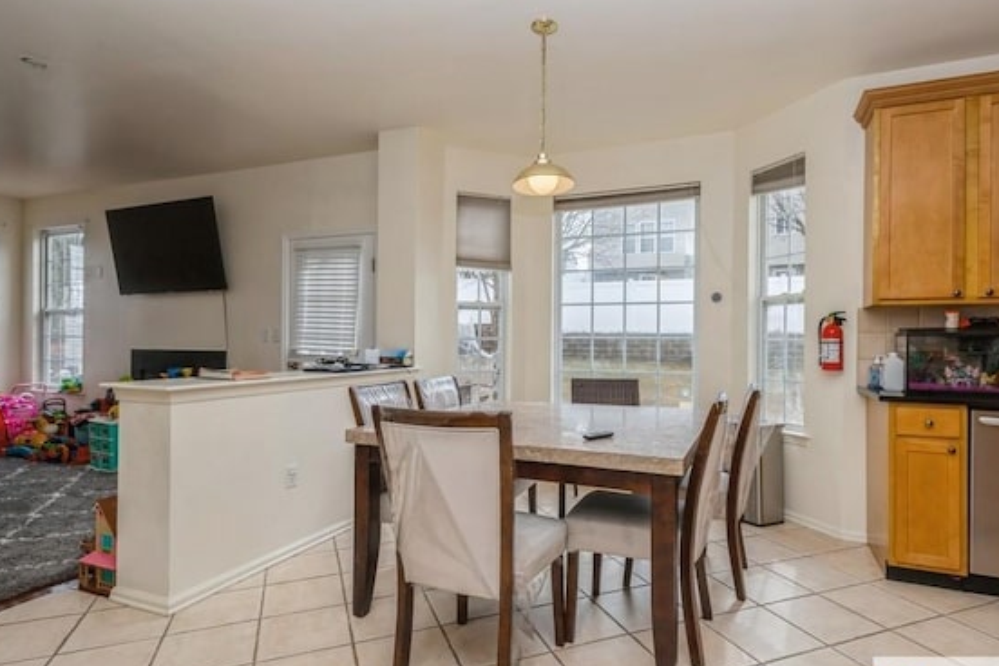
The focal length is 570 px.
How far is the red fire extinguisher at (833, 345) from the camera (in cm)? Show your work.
Endpoints: (833, 312), (830, 371)
Real size ≈ 34.4 cm
Size in the image = sqrt((833 - 830)^2 + (371 - 312)^2) = 59 px
Distance = focal length * real size / size in the image = 570 * 34.4 / 59 = 332.3 cm
